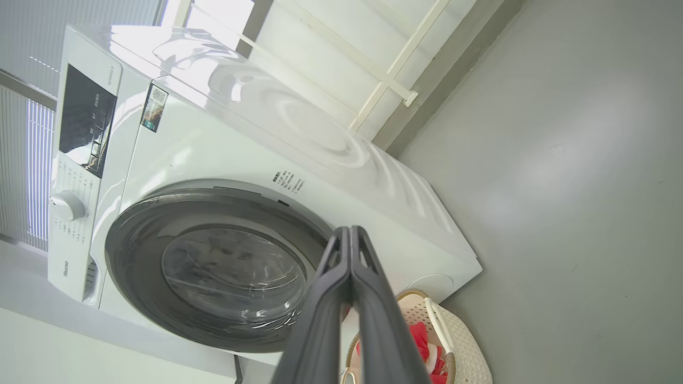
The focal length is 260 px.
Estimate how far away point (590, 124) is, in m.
0.510
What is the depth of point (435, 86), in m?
1.155
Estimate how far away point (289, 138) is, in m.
0.462
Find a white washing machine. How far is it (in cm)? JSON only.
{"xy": [212, 175], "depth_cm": 42.1}
